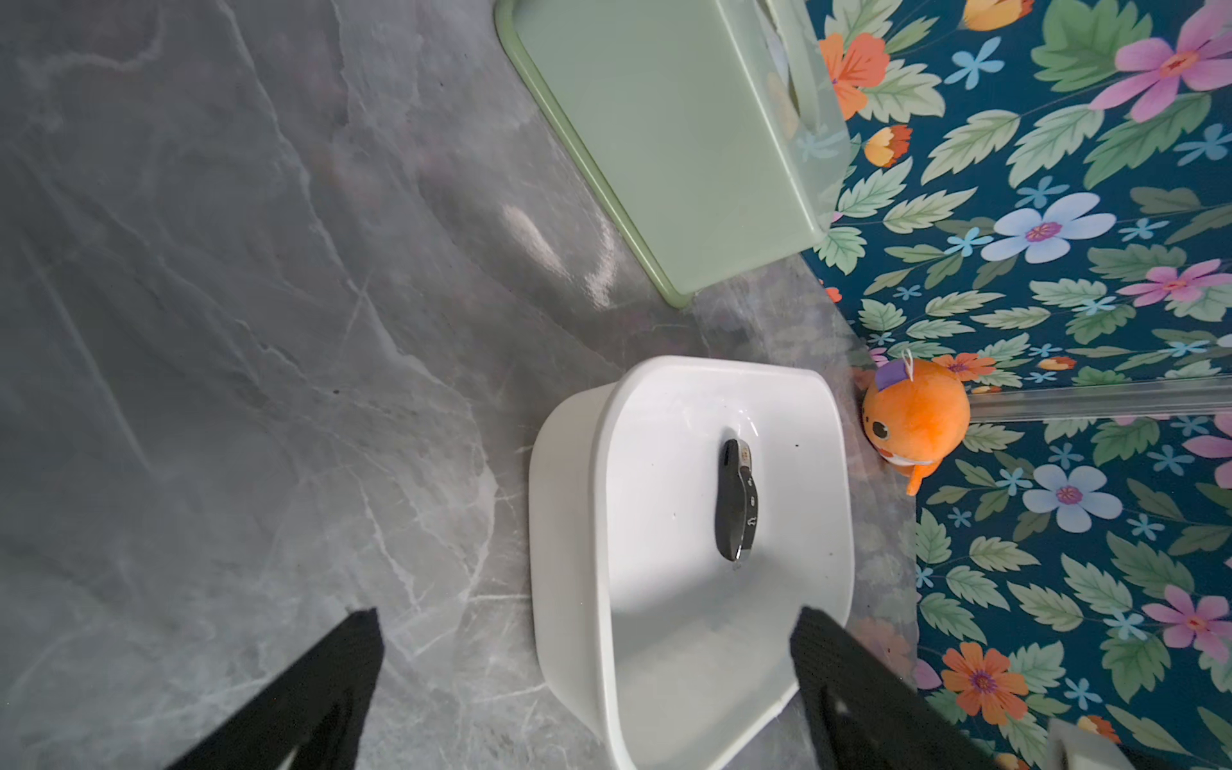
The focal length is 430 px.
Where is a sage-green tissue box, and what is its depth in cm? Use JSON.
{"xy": [686, 100], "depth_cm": 20.3}
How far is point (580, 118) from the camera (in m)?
0.23
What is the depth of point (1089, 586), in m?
0.54
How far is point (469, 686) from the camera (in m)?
0.18
